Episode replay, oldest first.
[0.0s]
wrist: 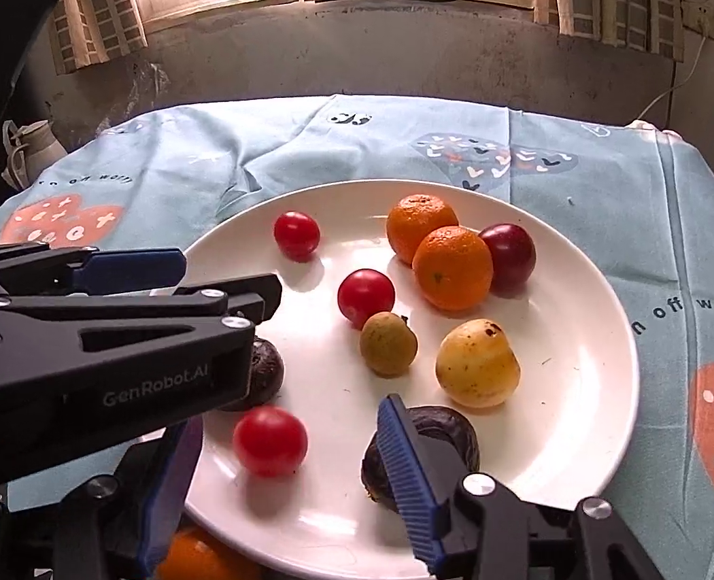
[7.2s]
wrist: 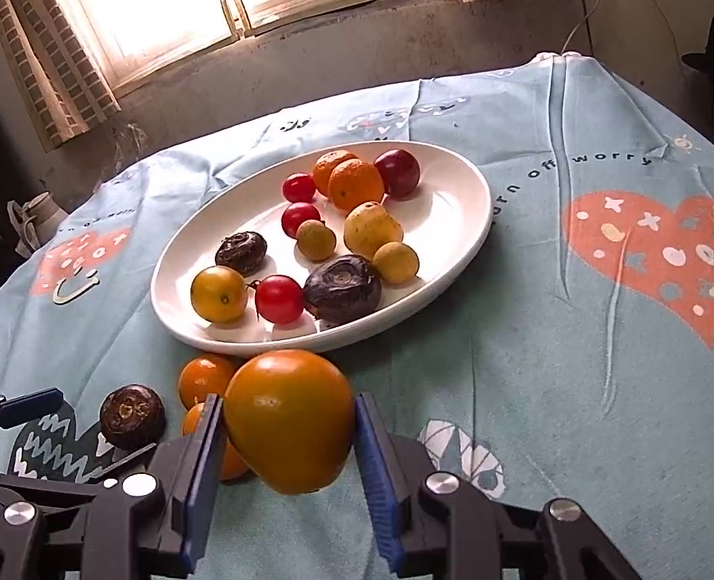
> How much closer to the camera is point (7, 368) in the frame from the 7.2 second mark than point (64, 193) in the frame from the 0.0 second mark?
85 millimetres
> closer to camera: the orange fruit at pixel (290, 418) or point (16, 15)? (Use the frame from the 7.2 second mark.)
the orange fruit at pixel (290, 418)
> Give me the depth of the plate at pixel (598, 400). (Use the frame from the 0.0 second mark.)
about 166 millimetres
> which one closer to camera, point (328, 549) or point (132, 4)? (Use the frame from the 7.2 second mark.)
point (328, 549)
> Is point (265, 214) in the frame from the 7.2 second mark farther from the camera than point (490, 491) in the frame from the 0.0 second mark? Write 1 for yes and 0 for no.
1
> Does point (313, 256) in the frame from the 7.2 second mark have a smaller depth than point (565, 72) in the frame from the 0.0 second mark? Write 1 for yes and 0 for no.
1
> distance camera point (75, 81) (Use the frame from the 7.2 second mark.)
about 939 millimetres
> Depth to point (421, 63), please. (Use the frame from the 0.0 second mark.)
about 890 millimetres
